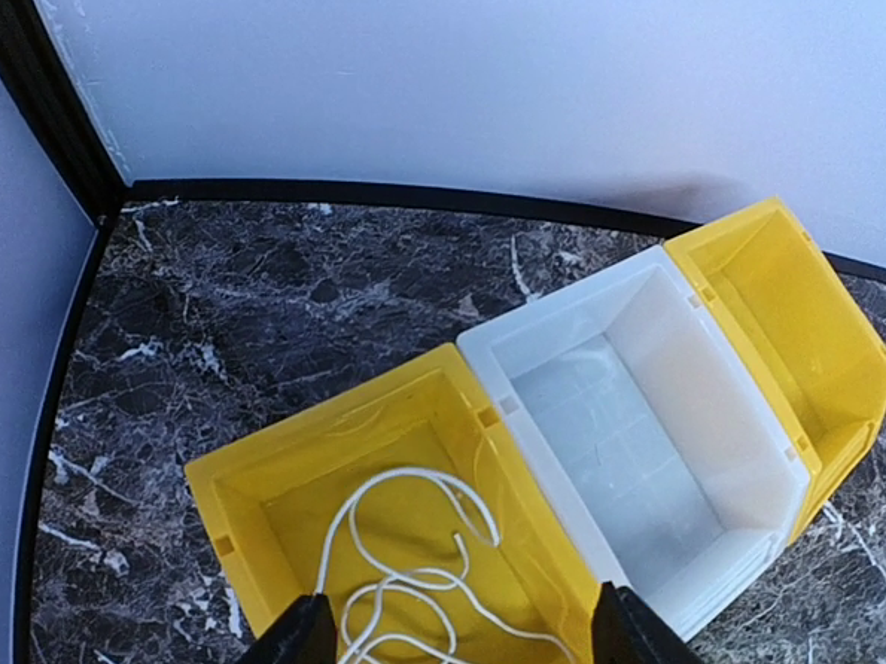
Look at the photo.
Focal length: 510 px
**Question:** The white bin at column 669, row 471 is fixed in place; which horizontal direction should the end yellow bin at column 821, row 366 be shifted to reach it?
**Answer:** left

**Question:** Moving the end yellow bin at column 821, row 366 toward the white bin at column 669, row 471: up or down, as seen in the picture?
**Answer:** down

